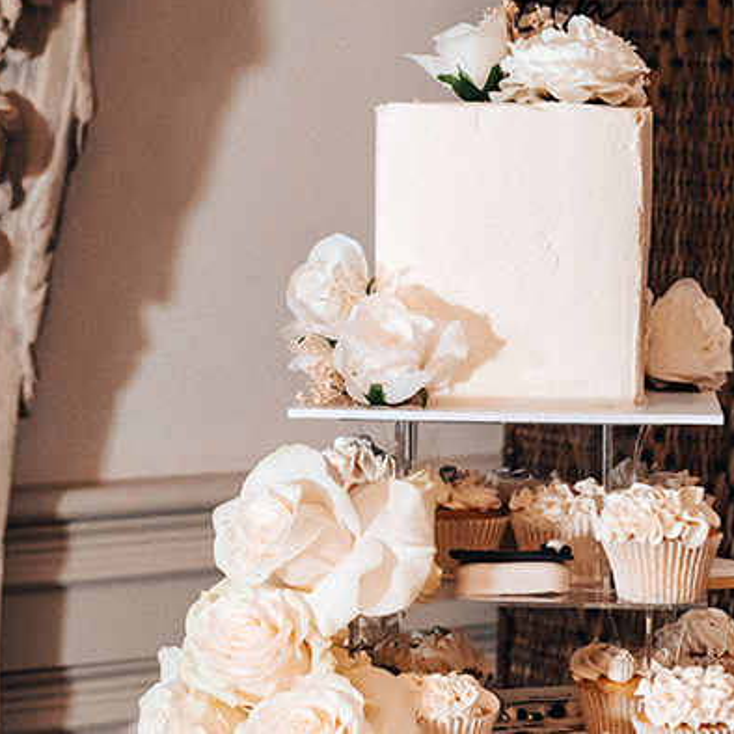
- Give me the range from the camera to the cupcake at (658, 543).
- Approx. 1043 mm.
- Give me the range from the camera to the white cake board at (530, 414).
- Approx. 1034 mm.
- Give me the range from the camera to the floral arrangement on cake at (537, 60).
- Approx. 1075 mm.
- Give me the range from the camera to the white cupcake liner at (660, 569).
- Approx. 1046 mm.
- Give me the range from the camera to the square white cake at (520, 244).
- Approx. 1069 mm.
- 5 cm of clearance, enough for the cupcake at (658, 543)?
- No.
